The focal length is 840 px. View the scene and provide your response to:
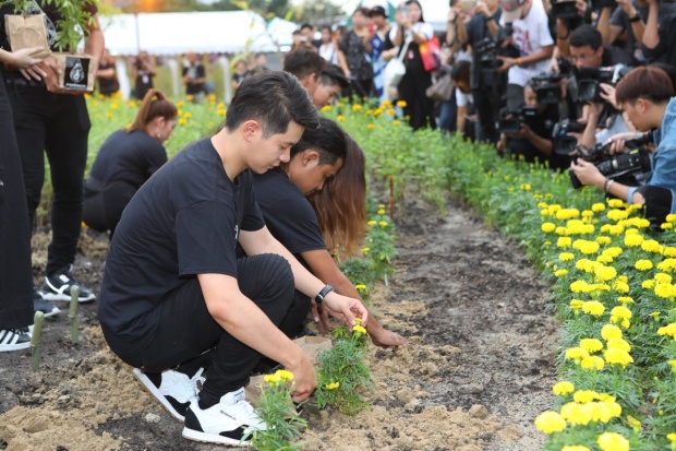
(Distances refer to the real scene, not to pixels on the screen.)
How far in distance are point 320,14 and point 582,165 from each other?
2475 centimetres

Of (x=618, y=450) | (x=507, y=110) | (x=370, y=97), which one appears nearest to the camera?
(x=618, y=450)

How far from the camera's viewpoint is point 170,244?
9.70ft

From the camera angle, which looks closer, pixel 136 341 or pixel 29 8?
pixel 136 341

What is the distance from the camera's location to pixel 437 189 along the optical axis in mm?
7090

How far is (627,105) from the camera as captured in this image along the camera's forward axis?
208 inches

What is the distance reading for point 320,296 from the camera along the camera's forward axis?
11.0 ft

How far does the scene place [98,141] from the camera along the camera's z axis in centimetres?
790

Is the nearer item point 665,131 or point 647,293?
point 647,293

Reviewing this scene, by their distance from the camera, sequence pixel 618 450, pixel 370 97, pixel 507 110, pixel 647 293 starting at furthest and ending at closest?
pixel 370 97
pixel 507 110
pixel 647 293
pixel 618 450

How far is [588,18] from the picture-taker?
766 centimetres

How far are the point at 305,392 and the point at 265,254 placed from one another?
21.5 inches

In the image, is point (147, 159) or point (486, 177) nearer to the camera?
point (147, 159)

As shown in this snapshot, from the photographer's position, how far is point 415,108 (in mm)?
10523

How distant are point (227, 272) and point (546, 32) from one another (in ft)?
20.5

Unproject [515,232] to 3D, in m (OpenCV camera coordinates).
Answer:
(1.24, 0.05, 5.88)

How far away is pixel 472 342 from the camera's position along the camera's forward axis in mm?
4086

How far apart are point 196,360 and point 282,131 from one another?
1.12m

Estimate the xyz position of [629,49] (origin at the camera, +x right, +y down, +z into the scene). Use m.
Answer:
(2.44, -1.47, 7.01)

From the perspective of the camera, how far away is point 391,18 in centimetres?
1548

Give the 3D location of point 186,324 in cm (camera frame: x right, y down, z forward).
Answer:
(-55, 36, 304)

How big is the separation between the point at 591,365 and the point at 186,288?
1.41 metres

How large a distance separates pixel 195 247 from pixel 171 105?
10.9ft
